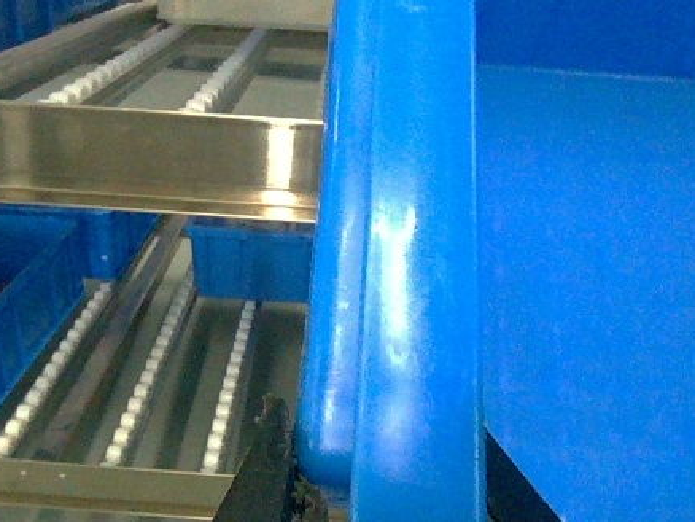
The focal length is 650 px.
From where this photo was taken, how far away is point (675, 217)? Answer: 272 mm.
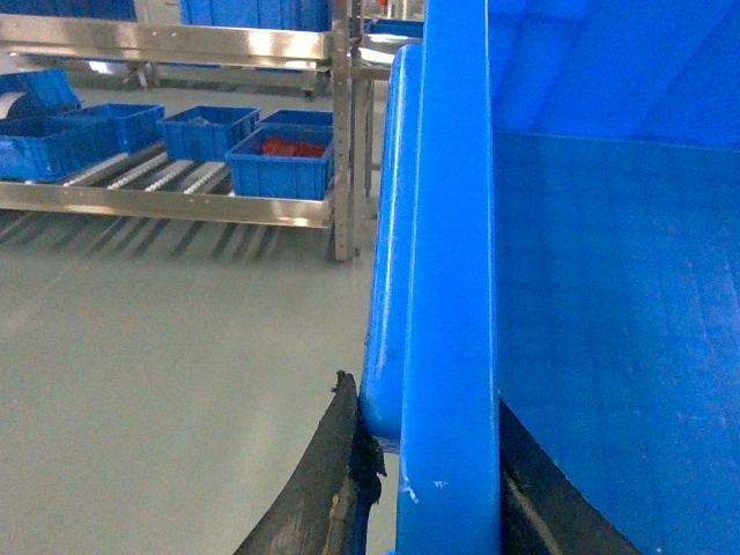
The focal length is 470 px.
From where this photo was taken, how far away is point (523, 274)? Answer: 260 mm.
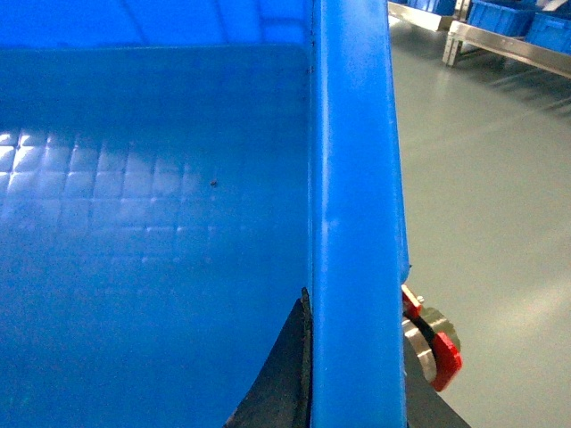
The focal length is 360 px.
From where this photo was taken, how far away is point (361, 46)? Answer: 77 mm.
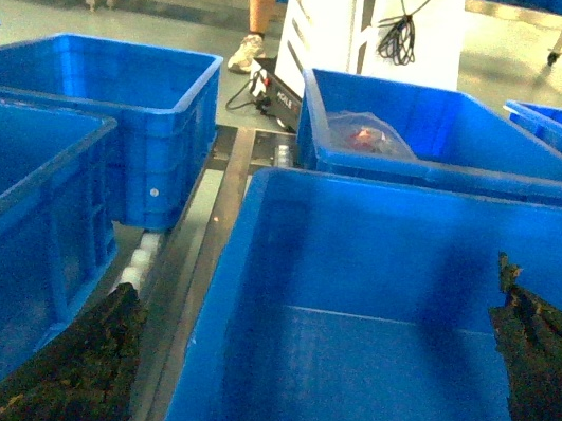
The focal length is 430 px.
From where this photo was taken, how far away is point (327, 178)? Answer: 389 mm.
